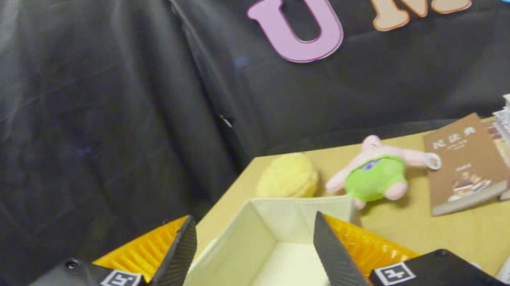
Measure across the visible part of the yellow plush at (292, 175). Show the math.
Real size ≈ 15.5 cm
Edge pixels: (260, 175), (319, 175)
Apparent size = 319 − 260 = 59 px
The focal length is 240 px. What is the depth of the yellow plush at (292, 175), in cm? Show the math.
Depth = focal length × real size / apparent size = 240 × 15.5 / 59 = 63.1 cm
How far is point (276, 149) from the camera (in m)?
1.093
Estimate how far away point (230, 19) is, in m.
0.884
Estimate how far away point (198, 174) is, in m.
0.998
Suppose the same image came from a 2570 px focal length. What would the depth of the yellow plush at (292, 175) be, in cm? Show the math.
Depth = focal length × real size / apparent size = 2570 × 15.5 / 59 = 675.2 cm
